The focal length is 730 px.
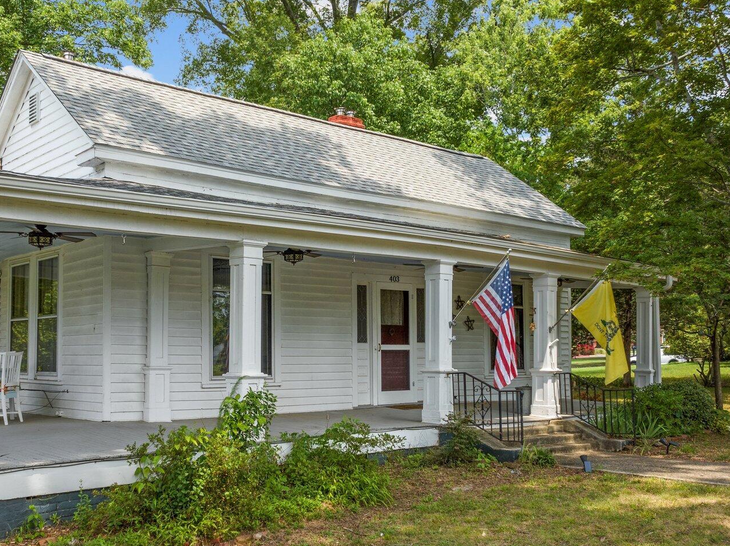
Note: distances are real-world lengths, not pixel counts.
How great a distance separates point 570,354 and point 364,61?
39.8 ft

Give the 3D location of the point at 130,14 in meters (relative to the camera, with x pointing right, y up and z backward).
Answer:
(-7.76, 8.55, -24.17)

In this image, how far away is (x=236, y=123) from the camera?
1337 cm

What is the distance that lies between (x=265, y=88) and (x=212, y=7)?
5.77 metres

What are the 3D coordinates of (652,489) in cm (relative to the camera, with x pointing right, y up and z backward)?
(335, -255, -883)

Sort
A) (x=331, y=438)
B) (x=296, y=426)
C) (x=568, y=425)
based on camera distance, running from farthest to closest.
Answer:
(x=568, y=425)
(x=296, y=426)
(x=331, y=438)

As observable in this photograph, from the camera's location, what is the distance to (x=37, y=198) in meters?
6.82

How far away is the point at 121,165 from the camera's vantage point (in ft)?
32.7

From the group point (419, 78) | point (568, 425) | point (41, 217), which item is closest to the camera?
point (41, 217)

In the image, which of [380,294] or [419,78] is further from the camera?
[419,78]

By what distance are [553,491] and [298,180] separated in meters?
6.24

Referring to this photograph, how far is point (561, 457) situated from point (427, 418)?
2.01 metres

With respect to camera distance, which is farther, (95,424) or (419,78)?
(419,78)

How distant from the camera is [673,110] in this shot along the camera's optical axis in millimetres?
14261

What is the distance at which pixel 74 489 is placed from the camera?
22.3 ft

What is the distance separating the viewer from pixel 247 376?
8.24 meters

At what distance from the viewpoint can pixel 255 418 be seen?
7.52 metres

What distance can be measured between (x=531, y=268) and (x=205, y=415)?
583 centimetres

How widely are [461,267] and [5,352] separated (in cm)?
816

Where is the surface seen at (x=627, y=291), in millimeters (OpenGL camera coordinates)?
(8086, -622, -23710)

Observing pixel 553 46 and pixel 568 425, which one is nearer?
pixel 568 425

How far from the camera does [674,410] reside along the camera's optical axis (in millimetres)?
13705

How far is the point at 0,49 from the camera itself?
20.2 m
